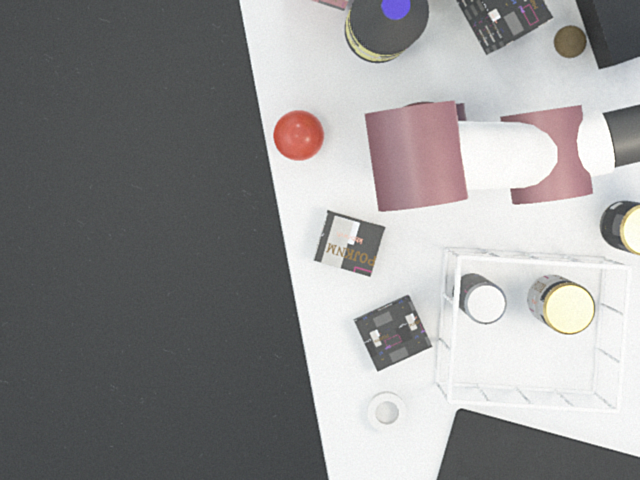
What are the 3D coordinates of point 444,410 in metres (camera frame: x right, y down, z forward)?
(0.167, 0.228, 1.825)

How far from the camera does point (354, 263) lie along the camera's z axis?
178.2 cm

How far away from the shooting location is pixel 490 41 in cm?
171.2

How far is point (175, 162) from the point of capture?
2644mm

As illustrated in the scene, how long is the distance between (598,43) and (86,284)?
49.69 inches

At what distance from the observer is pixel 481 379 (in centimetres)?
182.4

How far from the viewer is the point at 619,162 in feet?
5.175

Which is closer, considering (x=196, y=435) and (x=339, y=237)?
(x=339, y=237)

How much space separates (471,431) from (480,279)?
0.744 ft

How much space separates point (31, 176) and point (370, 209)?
104.6 cm

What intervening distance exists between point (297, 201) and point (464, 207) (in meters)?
0.222

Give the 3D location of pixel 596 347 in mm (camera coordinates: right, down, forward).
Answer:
(369, 143, 1818)

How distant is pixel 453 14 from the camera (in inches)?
70.50

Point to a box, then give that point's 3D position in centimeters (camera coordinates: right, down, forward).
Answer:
(349, 243), at (3.9, 0.5, 178.0)

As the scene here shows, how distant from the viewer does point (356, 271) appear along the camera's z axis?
5.848ft

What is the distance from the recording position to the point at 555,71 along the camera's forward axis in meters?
1.799

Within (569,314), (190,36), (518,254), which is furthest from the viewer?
(190,36)

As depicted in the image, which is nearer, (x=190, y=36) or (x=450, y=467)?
(x=450, y=467)
